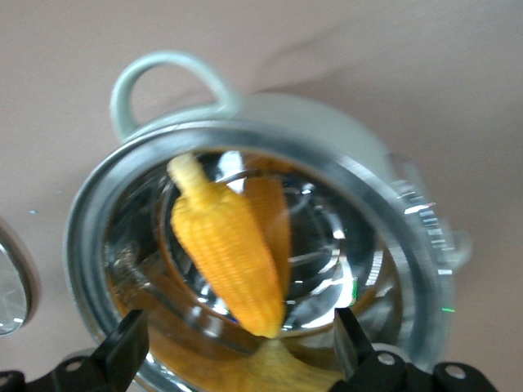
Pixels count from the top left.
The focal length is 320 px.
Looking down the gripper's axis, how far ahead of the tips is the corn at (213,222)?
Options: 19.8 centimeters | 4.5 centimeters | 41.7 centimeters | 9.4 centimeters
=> 4.5 centimeters
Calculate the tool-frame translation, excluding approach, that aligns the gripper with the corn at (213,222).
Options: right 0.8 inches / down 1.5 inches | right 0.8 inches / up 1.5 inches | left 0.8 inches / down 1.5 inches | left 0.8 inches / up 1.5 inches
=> left 0.8 inches / up 1.5 inches
